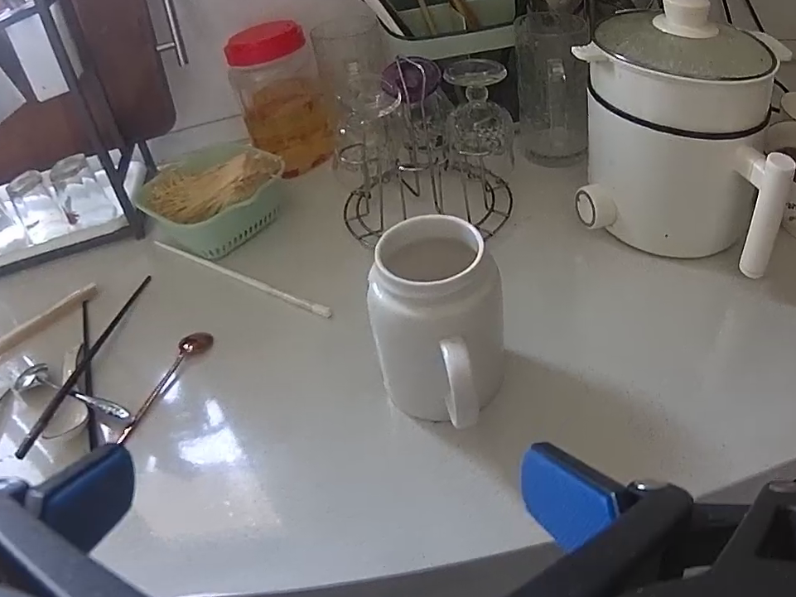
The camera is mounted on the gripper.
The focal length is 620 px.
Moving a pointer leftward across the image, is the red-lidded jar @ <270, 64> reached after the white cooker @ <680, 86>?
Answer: yes
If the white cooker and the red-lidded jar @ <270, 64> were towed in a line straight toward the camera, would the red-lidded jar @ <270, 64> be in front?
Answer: no
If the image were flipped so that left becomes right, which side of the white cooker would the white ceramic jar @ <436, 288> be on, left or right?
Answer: right
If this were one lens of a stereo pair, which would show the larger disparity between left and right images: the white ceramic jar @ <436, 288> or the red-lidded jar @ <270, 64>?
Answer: the white ceramic jar
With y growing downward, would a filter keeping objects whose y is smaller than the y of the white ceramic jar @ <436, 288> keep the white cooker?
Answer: yes
